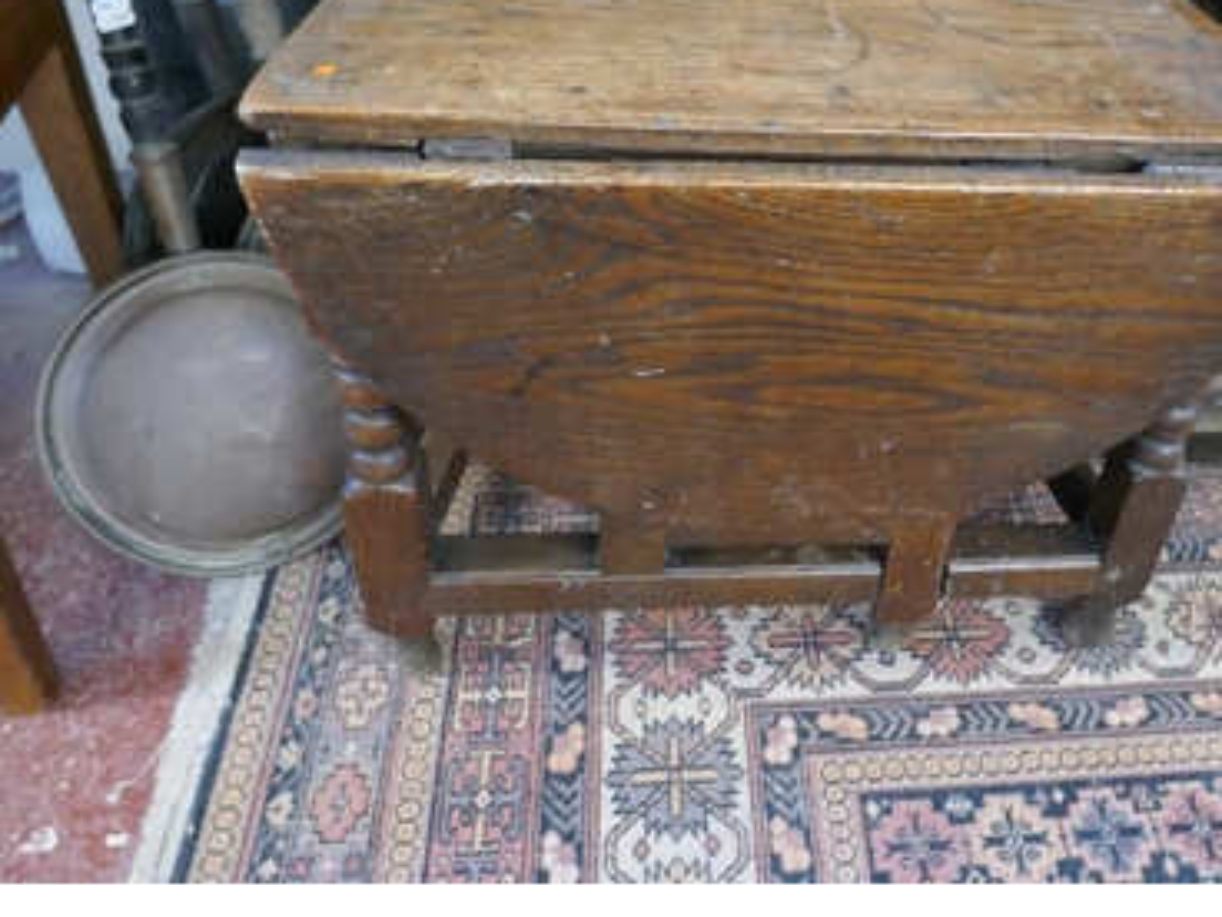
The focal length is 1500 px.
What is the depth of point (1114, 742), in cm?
146.6
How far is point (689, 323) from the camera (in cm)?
116.8
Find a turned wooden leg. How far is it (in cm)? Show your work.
Pixel: (386, 509)
Edges: (356, 373), (403, 636)
Span in the image = √((403 - 356)² + (636 - 373)²) = 267 px
Actual span ≈ 23.3 cm
Distance = focal length · actual span / span in the image = 1500 · 23.3 / 267 = 130.9 cm
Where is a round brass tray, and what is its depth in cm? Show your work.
Pixel: (197, 420)
Edges: (134, 277), (260, 569)
Span in the image = √((260 - 134)² + (569 - 277)²) = 318 px
Actual span ≈ 32.5 cm
Distance = focal length · actual span / span in the image = 1500 · 32.5 / 318 = 153.3 cm
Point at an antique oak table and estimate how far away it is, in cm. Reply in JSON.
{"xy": [778, 240], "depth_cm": 111.7}
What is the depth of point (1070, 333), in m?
1.194
